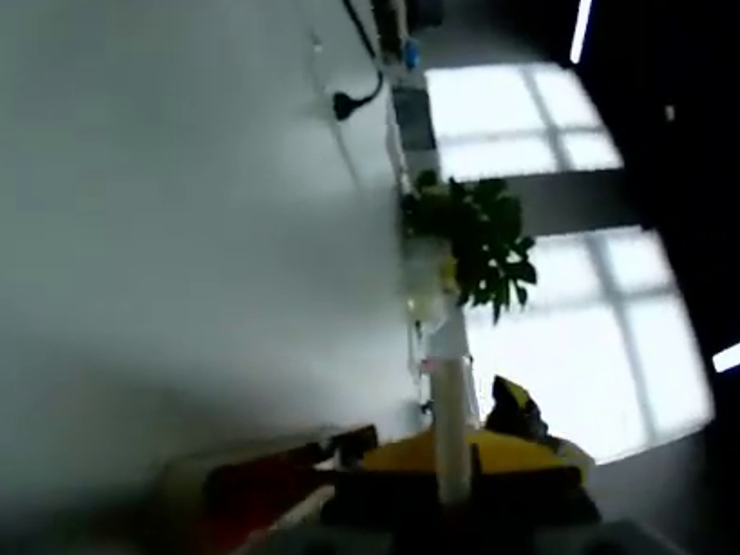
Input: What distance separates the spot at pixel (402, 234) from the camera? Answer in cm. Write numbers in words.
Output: One hundred three centimetres
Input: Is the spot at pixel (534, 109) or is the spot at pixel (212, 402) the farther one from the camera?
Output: The spot at pixel (534, 109)
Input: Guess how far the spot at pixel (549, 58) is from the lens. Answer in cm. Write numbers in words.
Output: Three hundred sixty centimetres
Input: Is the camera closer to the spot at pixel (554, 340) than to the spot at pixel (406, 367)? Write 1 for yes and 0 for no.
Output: 0
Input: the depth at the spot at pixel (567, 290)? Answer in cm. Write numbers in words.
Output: Two hundred fifty-four centimetres
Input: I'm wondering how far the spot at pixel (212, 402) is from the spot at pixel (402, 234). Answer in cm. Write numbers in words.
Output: Ninety-one centimetres
